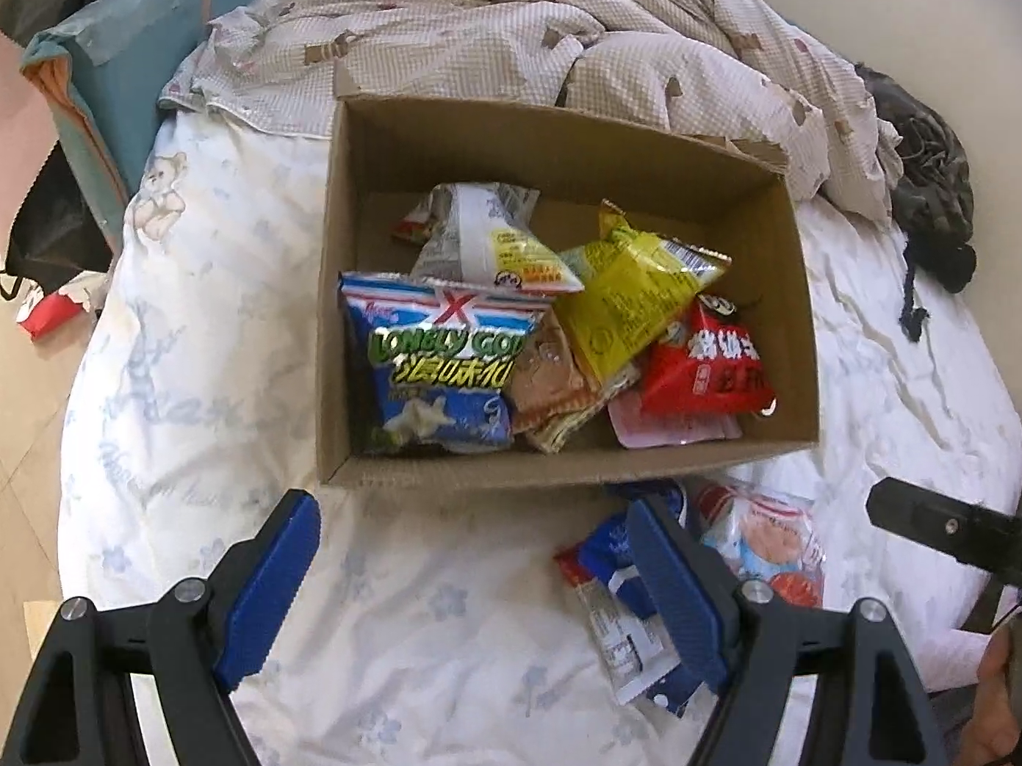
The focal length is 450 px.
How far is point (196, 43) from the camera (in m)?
0.47
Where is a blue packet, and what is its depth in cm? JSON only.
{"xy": [438, 346], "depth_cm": 22.3}
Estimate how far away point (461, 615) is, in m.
0.22
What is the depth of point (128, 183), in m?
0.36
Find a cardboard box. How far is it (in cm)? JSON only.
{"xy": [691, 189], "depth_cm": 26.7}
